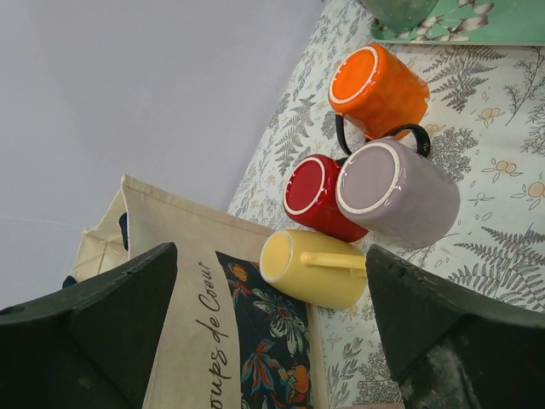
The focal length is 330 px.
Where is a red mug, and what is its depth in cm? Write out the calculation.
Location: (311, 206)
Edge pixels: (305, 158), (331, 236)
Size in pixels = √((331 - 305)² + (236 - 158)²) = 82 px
Actual size ≈ 9.6 cm
Distance from the camera = focal length · actual size / size in pixels = 330 · 9.6 / 82 = 38.6 cm
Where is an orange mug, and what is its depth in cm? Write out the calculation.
Location: (375, 93)
Edge pixels: (334, 109), (414, 74)
Size in pixels = √((414 - 334)² + (109 - 74)²) = 87 px
Actual size ≈ 9.7 cm
Distance from the camera = focal length · actual size / size in pixels = 330 · 9.7 / 87 = 36.8 cm
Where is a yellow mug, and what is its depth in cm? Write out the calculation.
Location: (311, 266)
Edge pixels: (303, 300), (324, 235)
Size in pixels = √((324 - 303)² + (300 - 235)²) = 68 px
Actual size ≈ 7.3 cm
Distance from the camera = focal length · actual size / size in pixels = 330 · 7.3 / 68 = 35.4 cm
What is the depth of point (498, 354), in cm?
6.0
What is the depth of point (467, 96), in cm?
34.4
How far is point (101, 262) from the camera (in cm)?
40.1
